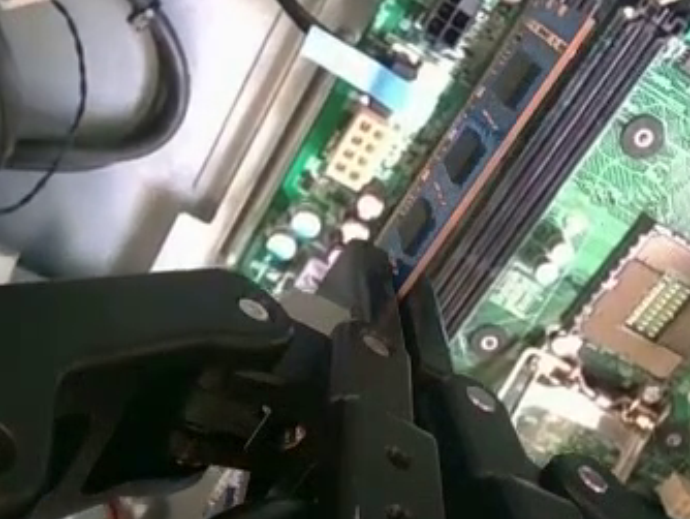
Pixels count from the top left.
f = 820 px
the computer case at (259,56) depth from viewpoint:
23 cm
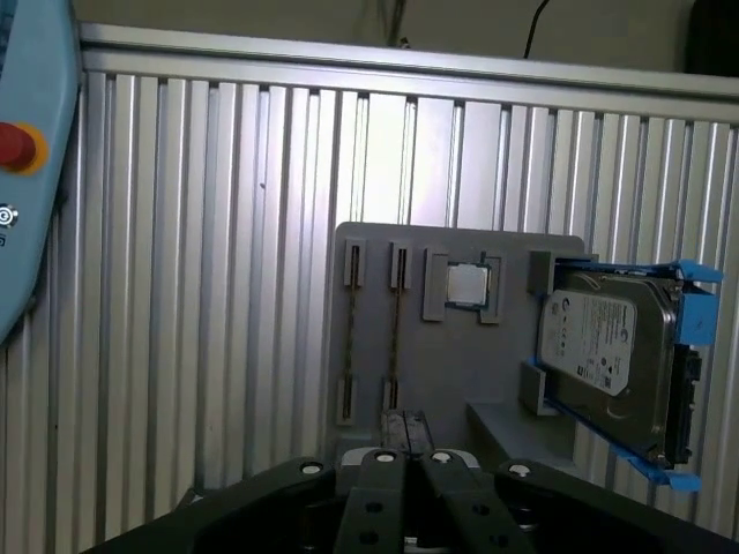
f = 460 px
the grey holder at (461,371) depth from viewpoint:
38 cm
